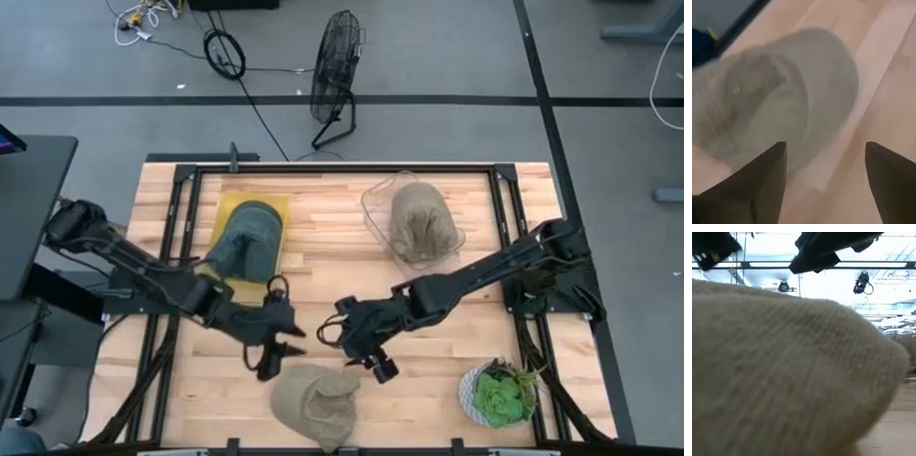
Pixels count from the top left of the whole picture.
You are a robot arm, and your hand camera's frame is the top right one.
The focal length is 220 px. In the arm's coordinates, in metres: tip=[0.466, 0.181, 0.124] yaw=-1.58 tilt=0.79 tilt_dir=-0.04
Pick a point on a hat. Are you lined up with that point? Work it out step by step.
Hat: pixel (819, 91)
Spot straight below the gripper: (813, 184)
Gap right in the picture ≈ 0.005 m
Gap up in the picture ≈ 0.085 m
Picture right, in the arm's axes = (cos(yaw), sin(yaw)) = (cos(-1.58), sin(-1.58)) = (-0.009, -1.000)
Picture up, in the arm's axes = (-sin(yaw), cos(yaw)) = (1.000, -0.009)
Move = gap right * picture right + gap up * picture up = 0.005 * (-0.009, -1.000) + 0.085 * (1.000, -0.009) = (0.085, -0.006) m
Target = tip + move = (0.466, 0.181) + (0.085, -0.006) = (0.551, 0.175) m
Length of the move = sqrt(0.085^2 + (-0.006)^2) = 0.085 m
Lined up (within 0.02 m)? 0.085 >= 0.02, so no
